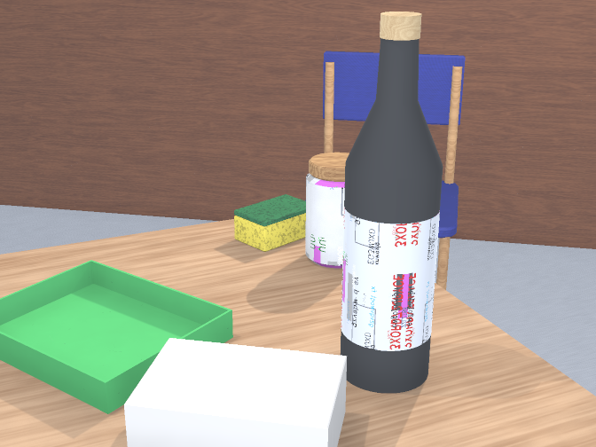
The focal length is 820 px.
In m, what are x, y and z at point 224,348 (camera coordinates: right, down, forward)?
(-0.057, 0.098, 0.644)

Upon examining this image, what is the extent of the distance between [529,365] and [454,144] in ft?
6.042

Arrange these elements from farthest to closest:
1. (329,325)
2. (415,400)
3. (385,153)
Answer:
(329,325)
(415,400)
(385,153)

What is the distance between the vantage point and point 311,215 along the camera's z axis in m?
0.900

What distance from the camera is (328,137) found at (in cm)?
257.2

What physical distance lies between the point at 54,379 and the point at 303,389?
0.742 feet

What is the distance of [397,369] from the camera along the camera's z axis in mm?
672

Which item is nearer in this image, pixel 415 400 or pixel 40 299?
pixel 415 400

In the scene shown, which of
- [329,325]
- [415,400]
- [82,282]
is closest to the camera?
[415,400]

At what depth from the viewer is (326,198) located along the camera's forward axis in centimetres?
88.0

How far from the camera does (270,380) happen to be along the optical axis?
1.967 feet

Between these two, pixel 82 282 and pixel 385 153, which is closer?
pixel 385 153

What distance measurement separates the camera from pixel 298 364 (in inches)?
24.44

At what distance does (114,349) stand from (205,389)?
17.8 cm

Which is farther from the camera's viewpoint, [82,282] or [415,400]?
[82,282]

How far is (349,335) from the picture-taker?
68.0cm

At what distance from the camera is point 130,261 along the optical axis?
92.8 centimetres

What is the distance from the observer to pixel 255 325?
31.04 inches

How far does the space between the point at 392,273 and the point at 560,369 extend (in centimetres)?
194.3

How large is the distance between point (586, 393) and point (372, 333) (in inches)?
7.35

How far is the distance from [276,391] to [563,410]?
240mm

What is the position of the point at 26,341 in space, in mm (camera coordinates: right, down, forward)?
(-250, 108, 750)

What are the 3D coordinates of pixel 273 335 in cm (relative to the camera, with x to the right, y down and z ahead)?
(-2.3, 10.5, 76.9)
